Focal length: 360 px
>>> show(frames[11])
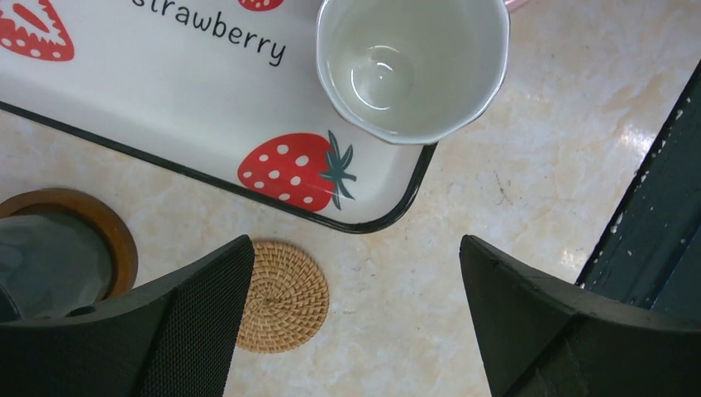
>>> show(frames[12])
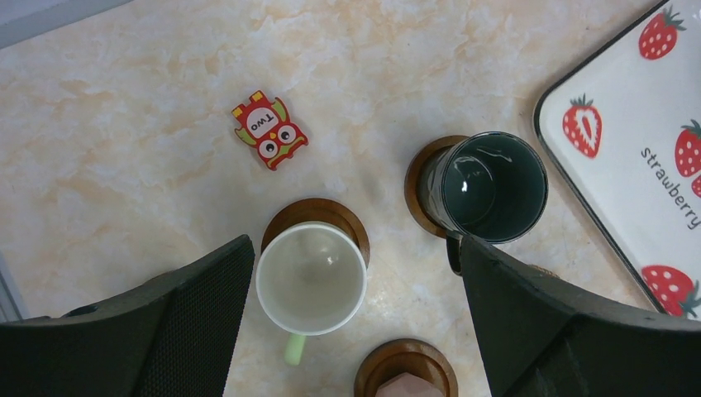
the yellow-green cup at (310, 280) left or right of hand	left
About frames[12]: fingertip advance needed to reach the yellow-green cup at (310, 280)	9 centimeters
